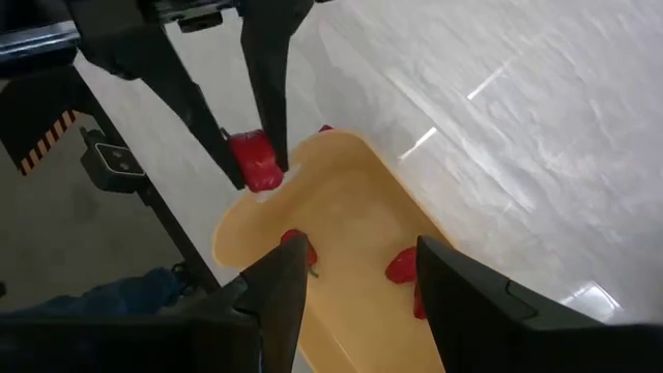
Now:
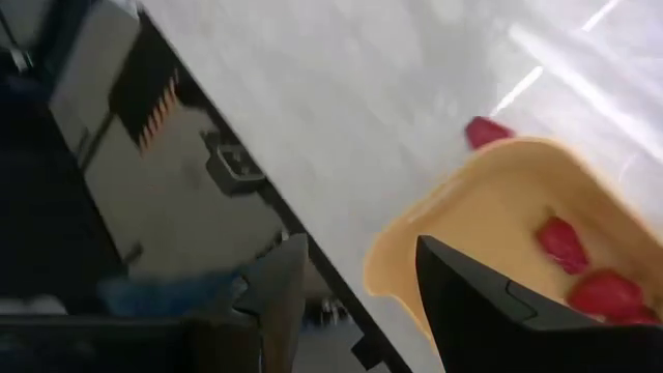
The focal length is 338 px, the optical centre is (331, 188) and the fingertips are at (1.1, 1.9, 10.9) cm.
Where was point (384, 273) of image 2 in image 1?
[235, 249]
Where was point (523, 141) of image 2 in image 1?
[342, 132]
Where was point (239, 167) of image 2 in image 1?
[118, 162]
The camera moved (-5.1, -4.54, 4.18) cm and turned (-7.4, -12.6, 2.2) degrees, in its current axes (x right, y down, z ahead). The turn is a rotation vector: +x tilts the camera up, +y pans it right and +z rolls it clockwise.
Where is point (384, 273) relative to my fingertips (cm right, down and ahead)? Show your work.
Same point in image 1: (235, 249)
Lens distortion: small
Corrected for the turn = (235, 249) rotated by (7.4, 12.6, -2.2) degrees = (314, 205)
Parallax in x = 314 - 384 = -70 px
Pixels from centre = 314 - 331 = -17 px
Depth = (focal length × move right - pixels from centre × move ahead) / parallax = (338 × (-5.1) - (-17) × 4.18) / (-70) = (-1723.8 - (-71.06)) / (-70) = -1652.74 / (-70) = 23.6 cm
Right of the camera = (x - centre x) × depth / focal length = (384 - 331) × 23.6 / 338 = 3.7 cm
Down from the camera = (y - centre y) × depth / focal length = (273 - 188) × 23.6 / 338 = 5.9 cm
Offset = (right, down, depth) - fingertips = (3.7, 5.9, 23.6) - (1.1, 1.9, 10.9) = (2.6, 4.0, 12.7) cm
Is that point where the fingertips would close? no
